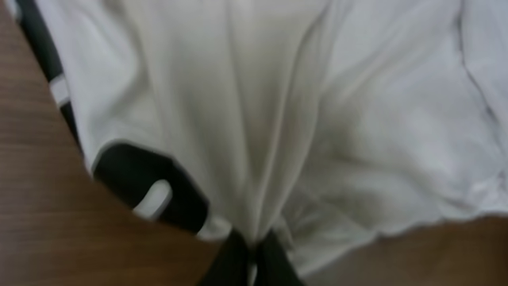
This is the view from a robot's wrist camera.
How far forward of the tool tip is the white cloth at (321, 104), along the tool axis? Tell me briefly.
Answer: About 7.8 cm, forward only.
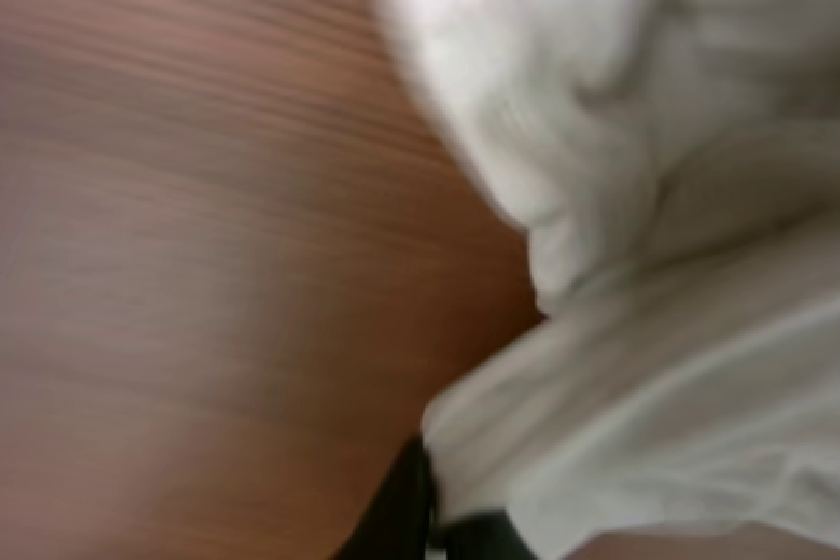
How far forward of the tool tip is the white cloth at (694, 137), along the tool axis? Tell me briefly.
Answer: About 3.2 cm, forward only.
